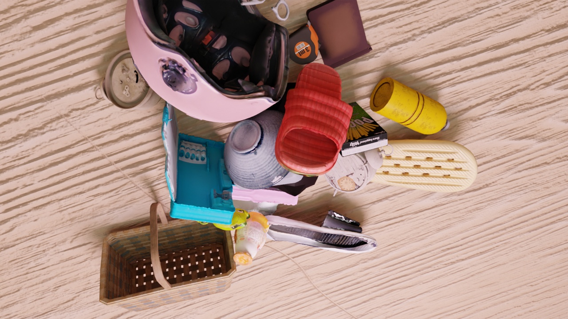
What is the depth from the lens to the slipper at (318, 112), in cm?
61.9
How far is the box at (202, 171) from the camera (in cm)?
65.9
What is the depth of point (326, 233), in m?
0.853
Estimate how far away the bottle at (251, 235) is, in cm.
78.7
